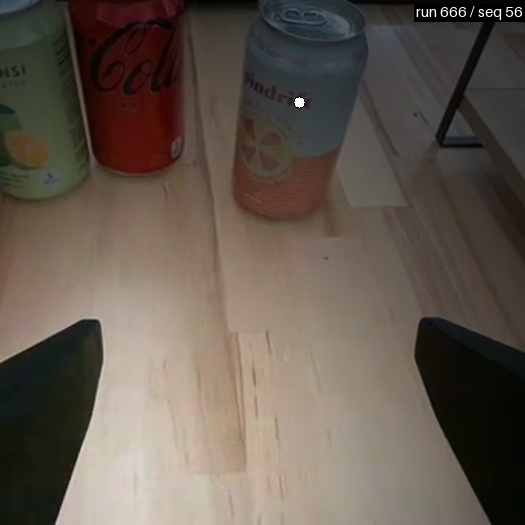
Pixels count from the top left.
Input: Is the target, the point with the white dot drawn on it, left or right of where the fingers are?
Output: right
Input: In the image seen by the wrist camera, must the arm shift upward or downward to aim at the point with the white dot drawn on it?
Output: up
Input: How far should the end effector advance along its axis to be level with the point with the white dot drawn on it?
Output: about 173 mm
